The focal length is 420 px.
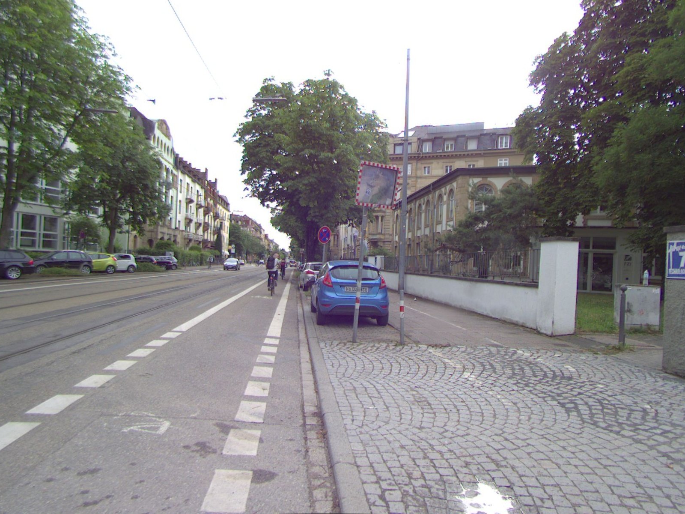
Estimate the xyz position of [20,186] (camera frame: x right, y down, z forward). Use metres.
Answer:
(-18.92, -4.00, 24.17)

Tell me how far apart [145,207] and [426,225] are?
83.8 ft

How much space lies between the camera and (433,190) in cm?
3522

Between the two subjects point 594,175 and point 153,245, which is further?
point 153,245

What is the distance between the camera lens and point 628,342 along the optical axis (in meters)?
7.42

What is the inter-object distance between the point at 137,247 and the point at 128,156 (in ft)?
70.2

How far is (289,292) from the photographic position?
715 inches

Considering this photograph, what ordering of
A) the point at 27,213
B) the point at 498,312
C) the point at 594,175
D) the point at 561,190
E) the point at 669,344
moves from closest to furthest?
the point at 669,344 → the point at 498,312 → the point at 594,175 → the point at 561,190 → the point at 27,213

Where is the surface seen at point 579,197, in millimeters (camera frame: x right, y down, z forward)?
(10373, -2519, 18871)

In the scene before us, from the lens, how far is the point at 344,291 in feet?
30.5

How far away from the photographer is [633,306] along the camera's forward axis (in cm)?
942

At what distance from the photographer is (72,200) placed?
108ft

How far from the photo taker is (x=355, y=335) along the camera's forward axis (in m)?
8.11

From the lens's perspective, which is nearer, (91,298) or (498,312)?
(498,312)

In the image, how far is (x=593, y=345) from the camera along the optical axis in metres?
7.46

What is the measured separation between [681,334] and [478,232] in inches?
703

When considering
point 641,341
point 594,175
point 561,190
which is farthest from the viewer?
point 561,190

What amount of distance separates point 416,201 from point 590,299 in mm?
24306

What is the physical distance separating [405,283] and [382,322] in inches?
395

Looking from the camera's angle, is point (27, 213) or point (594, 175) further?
point (27, 213)

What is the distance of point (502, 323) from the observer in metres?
9.90

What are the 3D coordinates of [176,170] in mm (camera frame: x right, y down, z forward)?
(-28317, -14100, 71069)

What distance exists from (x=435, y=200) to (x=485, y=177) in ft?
19.6
